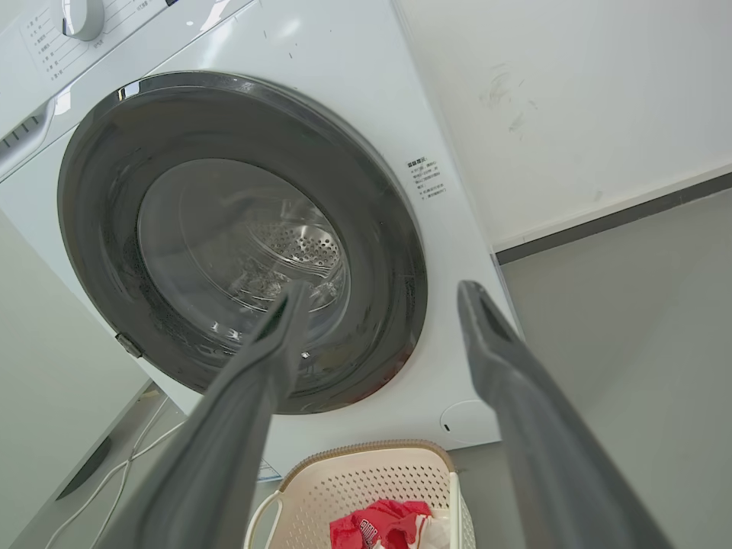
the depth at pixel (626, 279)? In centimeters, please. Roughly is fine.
83 centimeters.
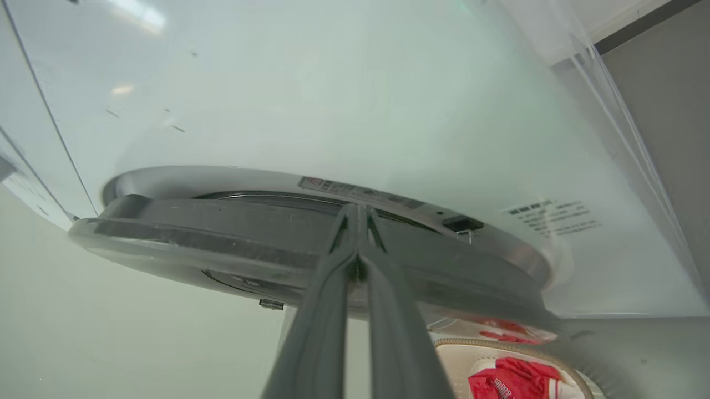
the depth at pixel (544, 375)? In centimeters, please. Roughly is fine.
47 centimeters.
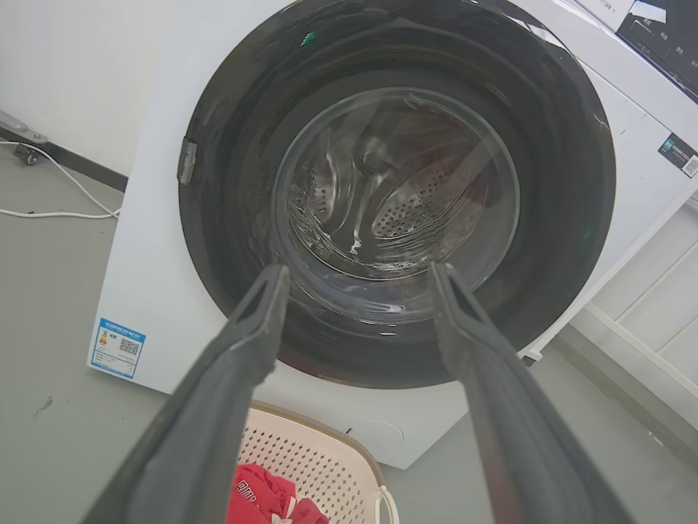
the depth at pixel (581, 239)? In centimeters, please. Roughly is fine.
40 centimeters.
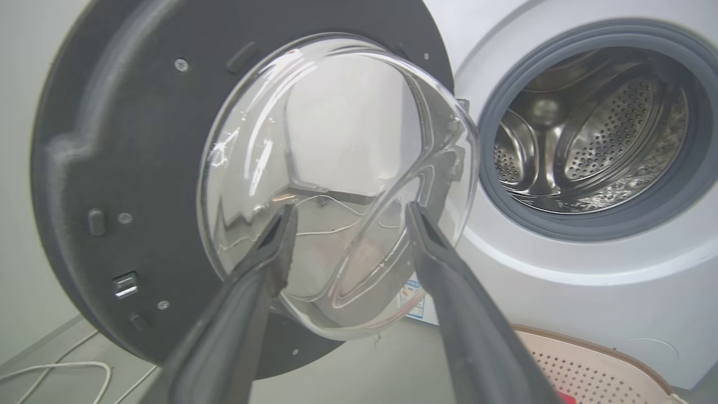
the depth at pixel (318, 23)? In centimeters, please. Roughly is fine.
23 centimeters.
